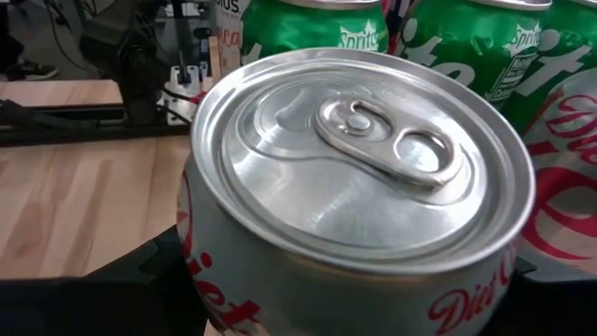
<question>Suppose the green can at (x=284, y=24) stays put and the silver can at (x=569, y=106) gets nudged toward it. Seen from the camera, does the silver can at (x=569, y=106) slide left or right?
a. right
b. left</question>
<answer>b. left</answer>
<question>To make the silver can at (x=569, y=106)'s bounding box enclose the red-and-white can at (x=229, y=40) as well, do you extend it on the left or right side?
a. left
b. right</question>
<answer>a. left</answer>
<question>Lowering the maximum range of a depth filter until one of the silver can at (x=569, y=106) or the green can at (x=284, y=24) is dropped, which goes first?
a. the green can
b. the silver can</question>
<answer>b. the silver can</answer>
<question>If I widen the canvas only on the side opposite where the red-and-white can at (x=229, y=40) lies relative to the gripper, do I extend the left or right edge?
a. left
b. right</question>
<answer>b. right</answer>
